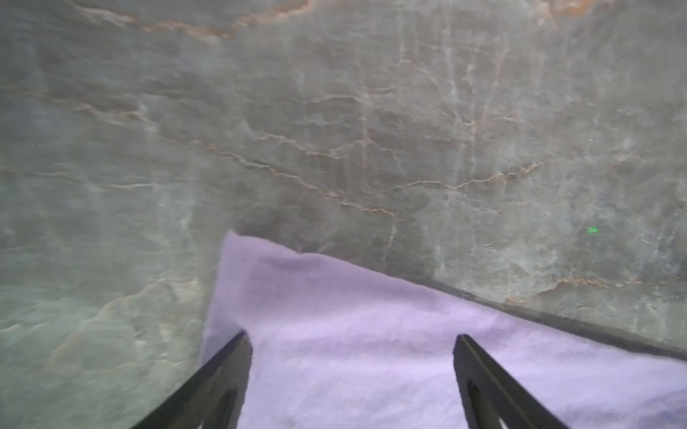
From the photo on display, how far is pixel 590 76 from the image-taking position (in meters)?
0.105

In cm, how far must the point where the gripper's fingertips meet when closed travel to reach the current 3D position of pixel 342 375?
2.6

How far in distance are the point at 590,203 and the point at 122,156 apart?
19.9 centimetres

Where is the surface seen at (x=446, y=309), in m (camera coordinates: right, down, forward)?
(0.046, 0.043, 0.113)

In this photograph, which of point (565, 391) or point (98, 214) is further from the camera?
point (565, 391)

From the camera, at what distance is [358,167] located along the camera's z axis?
9.6 centimetres

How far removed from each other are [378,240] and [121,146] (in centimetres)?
9.9

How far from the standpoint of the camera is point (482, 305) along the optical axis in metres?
0.116

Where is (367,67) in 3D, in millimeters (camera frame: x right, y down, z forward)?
(7, -51, 90)

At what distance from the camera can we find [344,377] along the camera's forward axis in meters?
0.112

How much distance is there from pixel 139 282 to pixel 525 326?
0.577ft

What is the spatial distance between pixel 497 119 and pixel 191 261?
0.136 meters

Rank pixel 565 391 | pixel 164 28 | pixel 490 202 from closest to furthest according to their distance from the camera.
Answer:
pixel 164 28
pixel 490 202
pixel 565 391

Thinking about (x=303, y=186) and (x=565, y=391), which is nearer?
(x=303, y=186)

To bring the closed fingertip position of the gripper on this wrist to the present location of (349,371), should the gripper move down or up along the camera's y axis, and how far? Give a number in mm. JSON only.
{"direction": "down", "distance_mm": 19}

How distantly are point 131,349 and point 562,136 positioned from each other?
0.659 ft

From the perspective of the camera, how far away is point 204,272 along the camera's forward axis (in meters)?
0.094

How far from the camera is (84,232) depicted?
8.6 cm

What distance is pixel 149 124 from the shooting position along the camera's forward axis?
0.083 m

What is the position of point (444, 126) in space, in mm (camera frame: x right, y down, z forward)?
(39, -33, 98)

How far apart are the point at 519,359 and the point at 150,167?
187mm

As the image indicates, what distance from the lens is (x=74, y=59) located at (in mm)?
77

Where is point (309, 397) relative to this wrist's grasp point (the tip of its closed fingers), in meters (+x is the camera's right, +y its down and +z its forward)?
(-0.018, 0.029, 0.015)

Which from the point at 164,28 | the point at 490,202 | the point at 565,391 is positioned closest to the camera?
the point at 164,28

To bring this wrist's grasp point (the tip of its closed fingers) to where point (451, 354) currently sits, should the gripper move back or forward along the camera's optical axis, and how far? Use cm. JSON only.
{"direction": "forward", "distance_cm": 2.3}

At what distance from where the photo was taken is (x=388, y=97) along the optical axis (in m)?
0.093
